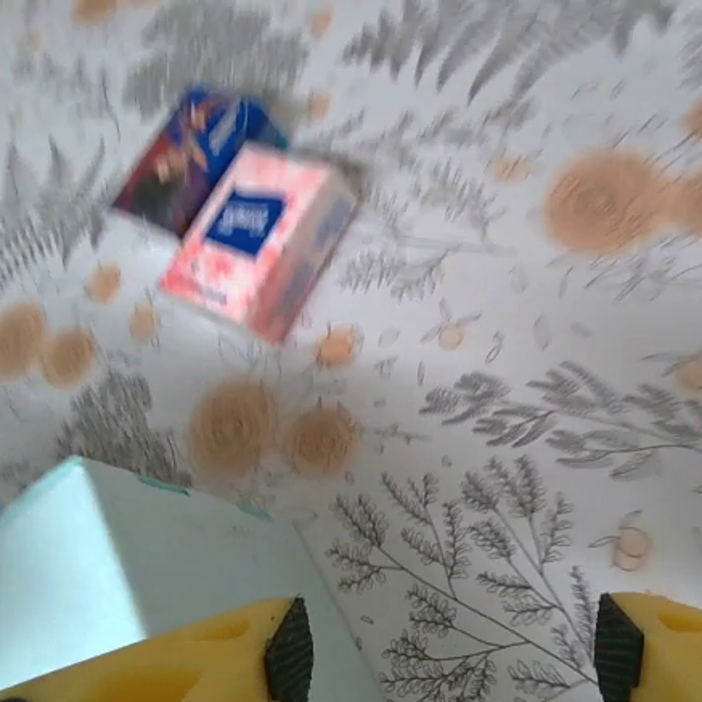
Q: Is the robot's tool lined up with the box seen at x=251, y=257, allowing 4 cm of error?
A: No.
Q: In the left-right direction, how far is the small printed packet seen at x=211, y=124 from the fingers? [cm] Use signs: + is left.
A: +10.5
Q: Going 10 cm along the direction the fingers point: short of the small printed packet seen at x=211, y=124 still?
A: Yes.
